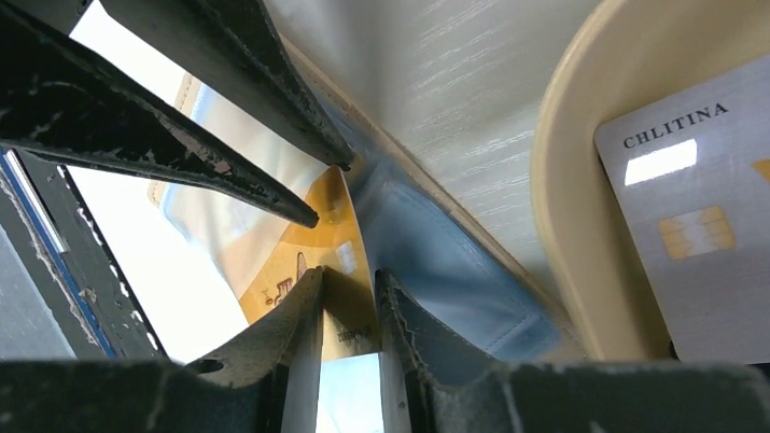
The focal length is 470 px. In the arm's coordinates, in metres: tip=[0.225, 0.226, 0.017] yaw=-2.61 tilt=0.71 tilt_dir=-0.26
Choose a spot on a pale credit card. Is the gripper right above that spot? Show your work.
Pale credit card: pixel (707, 155)
Where the gripper would land: (349, 276)
Offset right in the image ≈ 0.082 m
Offset up in the image ≈ 0.052 m
Image right, in the arm's axes = (cos(yaw), sin(yaw)) = (cos(-2.61), sin(-2.61)) = (-0.862, -0.507)
Image up, in the arm's axes = (-sin(yaw), cos(yaw)) = (0.507, -0.862)
Move = offset right * image right + offset up * image up = 0.082 * (-0.862, -0.507) + 0.052 * (0.507, -0.862) = (-0.044, -0.086) m
Target = tip + move = (0.225, 0.226) + (-0.044, -0.086) = (0.181, 0.140) m
Length of the move = sqrt((-0.044)^2 + (-0.086)^2) = 0.097 m
Lined up (within 0.02 m)? 0.097 >= 0.02, so no
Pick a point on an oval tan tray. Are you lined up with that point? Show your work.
Oval tan tray: pixel (687, 18)
Where the gripper would land: (349, 276)
Offset right in the image ≈ 0.073 m
Offset up in the image ≈ 0.075 m
Image right, in the arm's axes = (cos(yaw), sin(yaw)) = (cos(-2.61), sin(-2.61)) = (-0.862, -0.507)
Image up, in the arm's axes = (-sin(yaw), cos(yaw)) = (0.507, -0.862)
Move = offset right * image right + offset up * image up = 0.073 * (-0.862, -0.507) + 0.075 * (0.507, -0.862) = (-0.025, -0.102) m
Target = tip + move = (0.225, 0.226) + (-0.025, -0.102) = (0.200, 0.124) m
Length of the move = sqrt((-0.025)^2 + (-0.102)^2) = 0.105 m
Lined up (within 0.02 m)? 0.105 >= 0.02, so no
